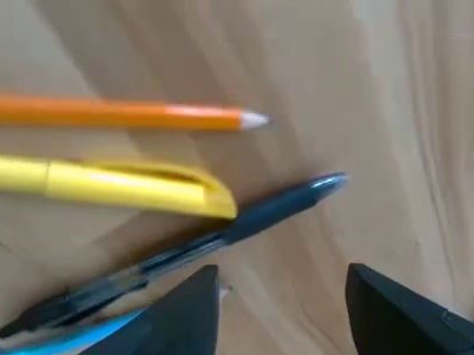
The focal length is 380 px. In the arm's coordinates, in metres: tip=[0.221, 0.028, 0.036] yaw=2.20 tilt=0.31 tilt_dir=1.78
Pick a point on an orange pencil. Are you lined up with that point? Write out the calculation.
Orange pencil: pixel (65, 112)
Going straight down, the gripper lands at: (242, 209)
Offset right in the image ≈ -0.054 m
Offset up in the image ≈ 0.041 m
Image right, in the arm's axes = (cos(yaw), sin(yaw)) = (cos(2.20), sin(2.20)) = (-0.589, 0.808)
Image up, in the arm's axes = (-sin(yaw), cos(yaw)) = (-0.808, -0.589)
Move = offset right × image right + offset up × image up = -0.054 × (-0.589, 0.808) + 0.041 × (-0.808, -0.589) = (-0.001, -0.068) m
New position = tip + move = (0.221, 0.028) + (-0.001, -0.068) = (0.220, -0.040) m
Distance to move = √((-0.001)² + (-0.068)²) = 0.068 m
Lined up (within 0.02 m)? 0.068 ≥ 0.02, so no
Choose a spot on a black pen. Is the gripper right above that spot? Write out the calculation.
Black pen: pixel (182, 255)
Going straight down, the gripper lands at: (242, 209)
Offset right in the image ≈ -0.024 m
Offset up in the image ≈ -0.016 m
Image right, in the arm's axes = (cos(yaw), sin(yaw)) = (cos(2.20), sin(2.20)) = (-0.589, 0.808)
Image up, in the arm's axes = (-sin(yaw), cos(yaw)) = (-0.808, -0.589)
Move = offset right × image right + offset up × image up = -0.024 × (-0.589, 0.808) + (-0.016) × (-0.808, -0.589) = (0.027, -0.010) m
New position = tip + move = (0.221, 0.028) + (0.027, -0.010) = (0.248, 0.018) m
Distance to move = √(0.027² + (-0.010)²) = 0.029 m
Lined up (within 0.02 m)? 0.029 ≥ 0.02, so no
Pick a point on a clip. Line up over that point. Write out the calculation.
Clip: pixel (52, 177)
Going straight down, the gripper lands at: (242, 209)
Offset right in the image ≈ -0.062 m
Offset up in the image ≈ 0.023 m
Image right, in the arm's axes = (cos(yaw), sin(yaw)) = (cos(2.20), sin(2.20)) = (-0.589, 0.808)
Image up, in the arm's axes = (-sin(yaw), cos(yaw)) = (-0.808, -0.589)
Move = offset right × image right + offset up × image up = -0.062 × (-0.589, 0.808) + 0.023 × (-0.808, -0.589) = (0.018, -0.064) m
New position = tip + move = (0.221, 0.028) + (0.018, -0.064) = (0.239, -0.036) m
Distance to move = √(0.018² + (-0.064)²) = 0.066 m
Lined up before moving (within 0.02 m)? 0.066 ≥ 0.02, so no
